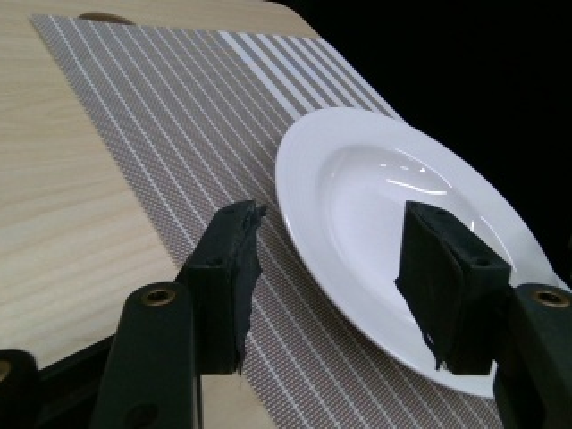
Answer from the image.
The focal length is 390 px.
Where in the image can you see the placemat? -> [188, 117]
I need to know which of point [338, 140] and point [84, 372] is farther from the camera. -> point [338, 140]
How far into the scene is point [258, 22], counting from the camera? (in mm) Digits only. -> 417
Point to the plate, then give the depth in mm. -> [385, 204], 291 mm
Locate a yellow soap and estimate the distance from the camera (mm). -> can't see any yellow soap
